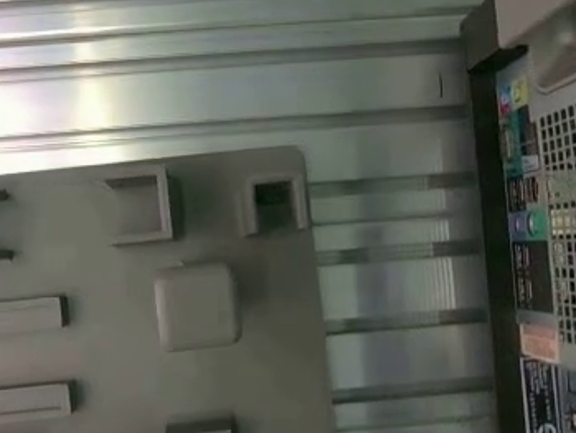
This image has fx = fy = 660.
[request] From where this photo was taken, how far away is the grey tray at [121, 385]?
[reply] 35.4 cm.
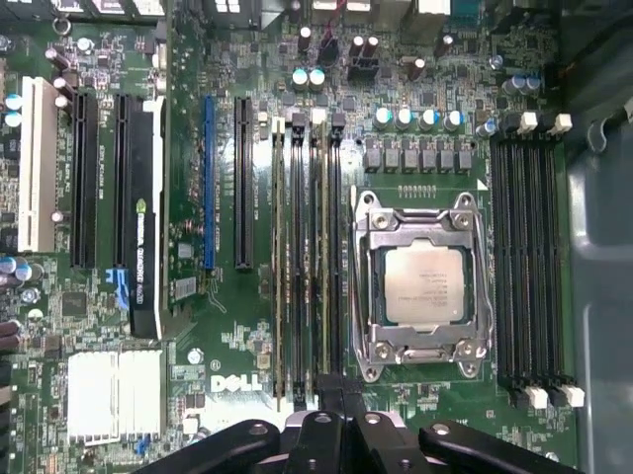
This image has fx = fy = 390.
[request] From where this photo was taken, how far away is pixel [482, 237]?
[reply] 22.0 cm.
